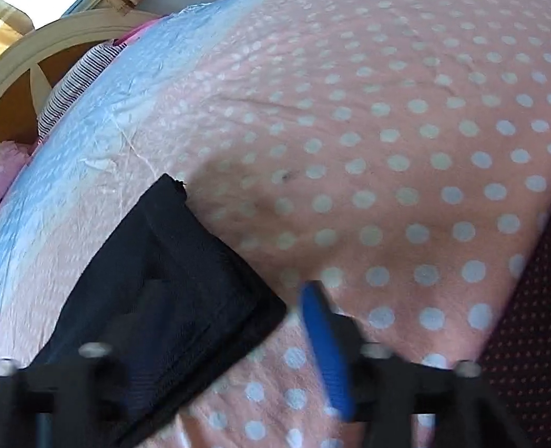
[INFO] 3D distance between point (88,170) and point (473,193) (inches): 20
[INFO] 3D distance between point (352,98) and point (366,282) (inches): 4
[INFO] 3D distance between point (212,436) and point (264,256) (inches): 4
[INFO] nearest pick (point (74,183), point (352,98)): point (352,98)
